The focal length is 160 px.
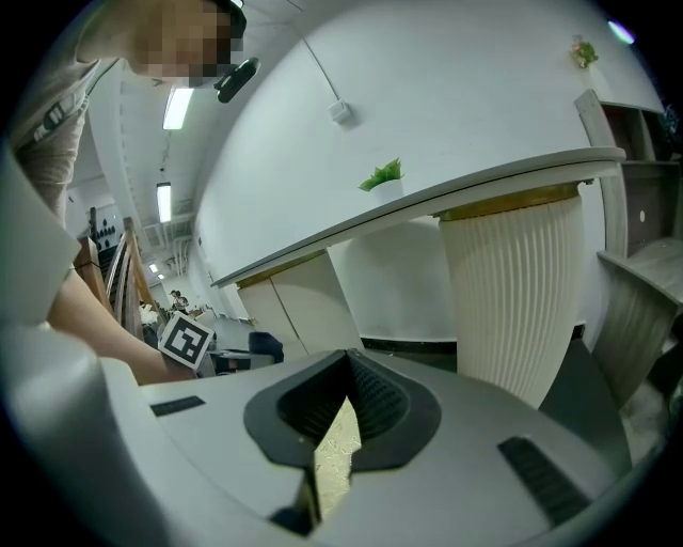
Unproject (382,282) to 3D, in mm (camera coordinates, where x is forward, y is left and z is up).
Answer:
(810, -177, -56)

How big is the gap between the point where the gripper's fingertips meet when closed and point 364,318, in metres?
0.886

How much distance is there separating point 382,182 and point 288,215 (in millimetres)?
718

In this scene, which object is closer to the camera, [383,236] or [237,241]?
[383,236]

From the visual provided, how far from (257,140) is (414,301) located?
1472 mm

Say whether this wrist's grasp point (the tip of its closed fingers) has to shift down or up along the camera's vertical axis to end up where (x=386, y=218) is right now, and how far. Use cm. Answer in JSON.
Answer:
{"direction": "up", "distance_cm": 11.8}

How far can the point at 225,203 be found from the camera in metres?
1.377

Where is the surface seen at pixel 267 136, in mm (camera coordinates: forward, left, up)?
(832, 541, 910)

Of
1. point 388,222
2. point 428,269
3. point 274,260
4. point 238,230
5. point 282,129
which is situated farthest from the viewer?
point 238,230

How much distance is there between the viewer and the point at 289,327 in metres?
0.488

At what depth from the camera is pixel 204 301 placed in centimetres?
358.4

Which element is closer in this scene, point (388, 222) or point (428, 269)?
point (388, 222)

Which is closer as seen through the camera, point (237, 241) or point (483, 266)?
point (483, 266)

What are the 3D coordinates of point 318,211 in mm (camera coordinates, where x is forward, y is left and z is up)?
(843, 160, 330)

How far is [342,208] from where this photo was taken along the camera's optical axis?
770mm

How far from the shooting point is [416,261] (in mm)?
688

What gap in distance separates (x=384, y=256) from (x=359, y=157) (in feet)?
1.554

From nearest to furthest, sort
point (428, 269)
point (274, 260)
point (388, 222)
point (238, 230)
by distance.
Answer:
point (388, 222), point (274, 260), point (428, 269), point (238, 230)

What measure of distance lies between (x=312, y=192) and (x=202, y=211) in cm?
233.3

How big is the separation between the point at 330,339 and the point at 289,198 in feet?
2.740

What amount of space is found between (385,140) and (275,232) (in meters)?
0.899

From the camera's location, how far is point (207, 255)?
2.280 m

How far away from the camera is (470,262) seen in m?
0.226

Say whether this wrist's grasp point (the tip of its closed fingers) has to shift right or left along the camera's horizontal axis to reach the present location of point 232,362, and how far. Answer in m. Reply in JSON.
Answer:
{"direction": "left", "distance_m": 0.171}

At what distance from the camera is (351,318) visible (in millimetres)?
682

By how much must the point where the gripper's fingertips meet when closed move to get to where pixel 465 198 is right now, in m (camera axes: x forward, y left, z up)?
(0.027, -0.125, 0.127)

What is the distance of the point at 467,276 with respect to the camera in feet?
0.780
